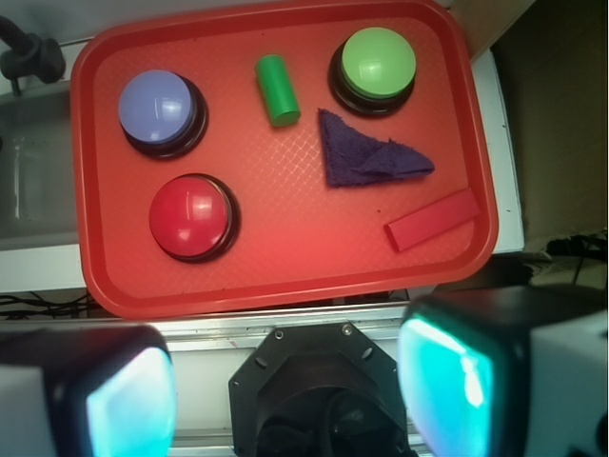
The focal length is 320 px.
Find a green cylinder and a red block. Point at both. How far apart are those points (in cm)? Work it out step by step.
Green cylinder: pixel (278, 89), depth ~ 30.2 cm
Red block: pixel (431, 219), depth ~ 30.2 cm
Difference in the image plane ~ 19.5 cm
Depth difference = 30.2 - 30.2 = 0.0 cm
Distance = sqrt(difference in the image plane**2 + depth difference**2) = sqrt(19.5**2 + 0.0**2) = 19.5 cm
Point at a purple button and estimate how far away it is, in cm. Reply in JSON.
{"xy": [161, 109], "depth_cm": 29.3}
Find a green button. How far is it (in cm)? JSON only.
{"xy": [377, 66], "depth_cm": 29.7}
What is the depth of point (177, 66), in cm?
32.7
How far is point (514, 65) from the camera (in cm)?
31.1
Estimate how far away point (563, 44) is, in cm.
24.3
